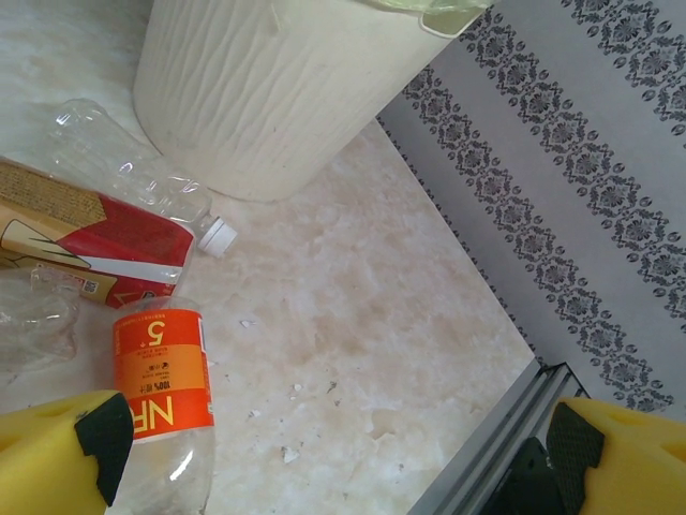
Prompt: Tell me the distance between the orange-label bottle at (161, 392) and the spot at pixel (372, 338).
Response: 256 millimetres

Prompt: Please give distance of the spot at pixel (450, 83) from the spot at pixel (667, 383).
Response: 579 millimetres

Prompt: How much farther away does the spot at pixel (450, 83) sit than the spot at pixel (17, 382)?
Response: 476 millimetres

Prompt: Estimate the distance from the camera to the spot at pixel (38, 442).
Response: 67 millimetres

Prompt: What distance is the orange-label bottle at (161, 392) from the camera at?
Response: 248 millimetres

